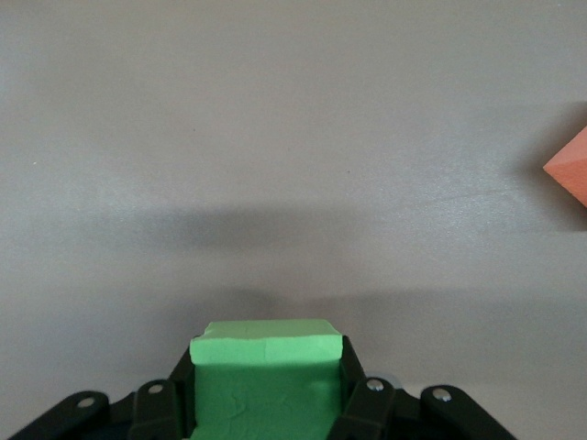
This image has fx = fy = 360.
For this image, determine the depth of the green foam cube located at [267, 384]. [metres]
About 0.127 m.
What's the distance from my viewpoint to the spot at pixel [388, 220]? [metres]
About 0.249 m.
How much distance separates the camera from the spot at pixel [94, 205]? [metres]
About 0.277 m.
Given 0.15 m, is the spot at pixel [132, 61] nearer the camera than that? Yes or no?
No.
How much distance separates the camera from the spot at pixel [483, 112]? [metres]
About 0.239 m.
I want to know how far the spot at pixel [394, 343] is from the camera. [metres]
About 0.250 m.
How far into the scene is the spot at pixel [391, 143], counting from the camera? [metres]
About 0.247 m.
